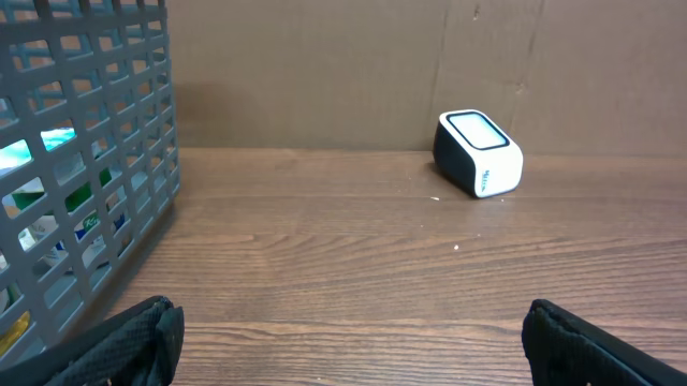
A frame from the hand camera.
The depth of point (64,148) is 21cm.
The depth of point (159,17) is 32cm.
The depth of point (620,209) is 48cm.
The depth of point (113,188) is 27cm.
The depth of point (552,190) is 52cm.
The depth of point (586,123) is 61cm.
